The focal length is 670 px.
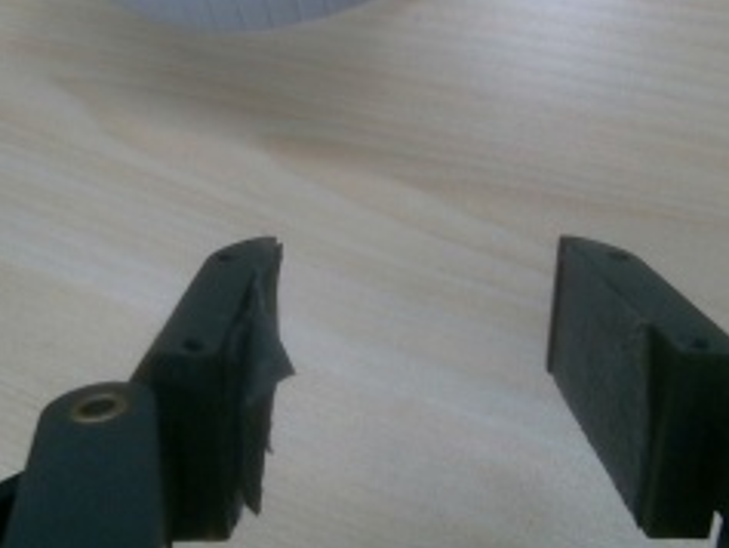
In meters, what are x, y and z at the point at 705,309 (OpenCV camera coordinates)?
(0.082, 0.008, 0.161)

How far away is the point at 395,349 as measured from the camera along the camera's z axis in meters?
0.165

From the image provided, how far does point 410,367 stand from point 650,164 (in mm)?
88

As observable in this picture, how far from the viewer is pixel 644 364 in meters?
0.078

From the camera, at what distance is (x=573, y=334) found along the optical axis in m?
0.101

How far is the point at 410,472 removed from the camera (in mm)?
150

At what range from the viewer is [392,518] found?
0.146m

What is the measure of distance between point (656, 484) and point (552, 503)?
0.070m

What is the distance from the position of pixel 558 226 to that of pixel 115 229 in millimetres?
125

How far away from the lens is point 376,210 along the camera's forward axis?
18.6cm

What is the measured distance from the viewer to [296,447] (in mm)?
156

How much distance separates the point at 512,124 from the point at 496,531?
0.371ft

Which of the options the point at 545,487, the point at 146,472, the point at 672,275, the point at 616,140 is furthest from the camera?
the point at 616,140

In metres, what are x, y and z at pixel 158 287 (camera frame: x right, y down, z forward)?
(-0.056, 0.004, 0.182)

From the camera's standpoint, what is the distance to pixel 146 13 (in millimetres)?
241

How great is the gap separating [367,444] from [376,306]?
0.116ft

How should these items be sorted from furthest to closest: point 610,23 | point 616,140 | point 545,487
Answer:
1. point 610,23
2. point 616,140
3. point 545,487

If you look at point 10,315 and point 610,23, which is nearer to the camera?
point 10,315

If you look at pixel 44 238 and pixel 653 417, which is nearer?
pixel 653 417

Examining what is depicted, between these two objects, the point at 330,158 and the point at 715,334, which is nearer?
the point at 715,334

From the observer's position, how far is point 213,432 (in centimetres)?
7.3

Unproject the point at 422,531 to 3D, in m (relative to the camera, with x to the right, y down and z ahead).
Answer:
(0.012, 0.054, 0.144)

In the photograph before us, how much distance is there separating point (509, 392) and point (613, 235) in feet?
0.170
